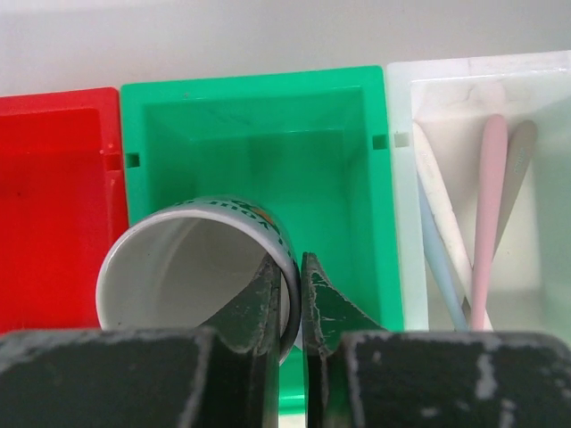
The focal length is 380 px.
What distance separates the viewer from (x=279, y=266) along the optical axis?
12.3 cm

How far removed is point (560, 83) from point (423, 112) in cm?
6.6

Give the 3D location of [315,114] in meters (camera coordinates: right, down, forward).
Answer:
(0.016, -0.054, 0.209)

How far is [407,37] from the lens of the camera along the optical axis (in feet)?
0.811

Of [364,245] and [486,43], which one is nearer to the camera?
[364,245]

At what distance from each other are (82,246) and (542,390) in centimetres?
26.9

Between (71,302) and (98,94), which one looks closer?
(98,94)

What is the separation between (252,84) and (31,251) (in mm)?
190

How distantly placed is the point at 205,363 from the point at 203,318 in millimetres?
137

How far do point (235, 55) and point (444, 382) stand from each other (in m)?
0.255

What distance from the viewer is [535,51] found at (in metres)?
0.244

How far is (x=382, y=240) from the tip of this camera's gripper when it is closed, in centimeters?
4.6

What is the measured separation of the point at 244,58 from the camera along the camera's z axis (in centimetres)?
25.2

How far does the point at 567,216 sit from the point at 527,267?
44 millimetres

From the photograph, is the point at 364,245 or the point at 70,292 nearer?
the point at 364,245

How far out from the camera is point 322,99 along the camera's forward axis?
7.14 inches

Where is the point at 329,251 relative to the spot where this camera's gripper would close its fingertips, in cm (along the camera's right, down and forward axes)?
(2.6, 0.5, 9.6)

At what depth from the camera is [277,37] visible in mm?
251

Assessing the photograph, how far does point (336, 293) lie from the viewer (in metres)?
0.100

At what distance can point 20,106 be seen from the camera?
17.7 centimetres

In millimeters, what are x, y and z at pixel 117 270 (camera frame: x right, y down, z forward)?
(-56, 19, 129)

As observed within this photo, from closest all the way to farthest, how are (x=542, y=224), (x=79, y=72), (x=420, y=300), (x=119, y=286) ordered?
1. (x=119, y=286)
2. (x=420, y=300)
3. (x=542, y=224)
4. (x=79, y=72)

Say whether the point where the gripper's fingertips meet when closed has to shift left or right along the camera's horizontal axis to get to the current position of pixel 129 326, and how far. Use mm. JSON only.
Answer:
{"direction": "left", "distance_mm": 58}

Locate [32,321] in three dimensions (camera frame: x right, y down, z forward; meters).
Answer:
(-0.165, 0.070, 0.252)

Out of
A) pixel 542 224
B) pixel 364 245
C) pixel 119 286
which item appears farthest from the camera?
pixel 542 224

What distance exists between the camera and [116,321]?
13.2 centimetres

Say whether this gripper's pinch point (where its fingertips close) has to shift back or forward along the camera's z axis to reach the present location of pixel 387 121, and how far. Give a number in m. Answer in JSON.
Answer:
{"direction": "forward", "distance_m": 0.021}
